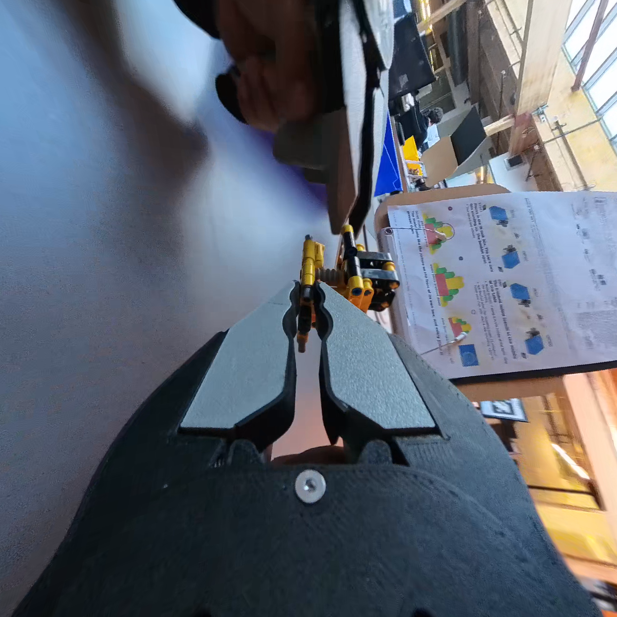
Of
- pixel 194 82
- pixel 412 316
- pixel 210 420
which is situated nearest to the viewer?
pixel 210 420

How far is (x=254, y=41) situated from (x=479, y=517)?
25.3cm

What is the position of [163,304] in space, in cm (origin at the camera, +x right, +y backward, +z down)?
(-8.8, -15.8, -0.3)

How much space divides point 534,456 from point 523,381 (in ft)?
19.963

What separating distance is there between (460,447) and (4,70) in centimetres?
22.9

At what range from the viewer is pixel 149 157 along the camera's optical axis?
0.554 feet

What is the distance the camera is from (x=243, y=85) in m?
0.182

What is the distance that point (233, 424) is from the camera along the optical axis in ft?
0.212

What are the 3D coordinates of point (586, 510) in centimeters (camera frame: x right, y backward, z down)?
(474.3, -441.9, 344.8)

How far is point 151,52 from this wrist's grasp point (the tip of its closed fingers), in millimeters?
207

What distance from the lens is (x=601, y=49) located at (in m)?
4.411

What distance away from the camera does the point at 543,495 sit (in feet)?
14.747

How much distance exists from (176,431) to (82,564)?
24 mm

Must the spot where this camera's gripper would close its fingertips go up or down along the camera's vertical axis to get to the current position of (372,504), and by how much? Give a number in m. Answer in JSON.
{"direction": "down", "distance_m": 0.050}

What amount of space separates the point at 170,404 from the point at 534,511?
84 millimetres

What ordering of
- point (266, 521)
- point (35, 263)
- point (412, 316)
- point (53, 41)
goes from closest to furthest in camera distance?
point (266, 521), point (35, 263), point (53, 41), point (412, 316)

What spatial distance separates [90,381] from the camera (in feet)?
0.396

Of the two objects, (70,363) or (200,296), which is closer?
(70,363)

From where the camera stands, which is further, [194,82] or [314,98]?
[194,82]

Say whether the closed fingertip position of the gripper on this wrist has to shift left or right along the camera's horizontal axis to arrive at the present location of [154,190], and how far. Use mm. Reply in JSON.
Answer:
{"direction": "left", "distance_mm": 99}

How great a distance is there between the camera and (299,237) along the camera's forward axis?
32.1 centimetres

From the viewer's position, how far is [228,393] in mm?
72

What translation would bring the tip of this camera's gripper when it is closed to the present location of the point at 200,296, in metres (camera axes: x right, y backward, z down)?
(-0.075, -0.028, 0.006)

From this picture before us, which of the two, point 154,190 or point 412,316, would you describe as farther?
point 412,316

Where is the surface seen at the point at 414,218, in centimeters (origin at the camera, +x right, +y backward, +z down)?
(17.4, -42.5, -14.8)

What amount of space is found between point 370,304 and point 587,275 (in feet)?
1.586

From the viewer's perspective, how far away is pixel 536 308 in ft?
1.281
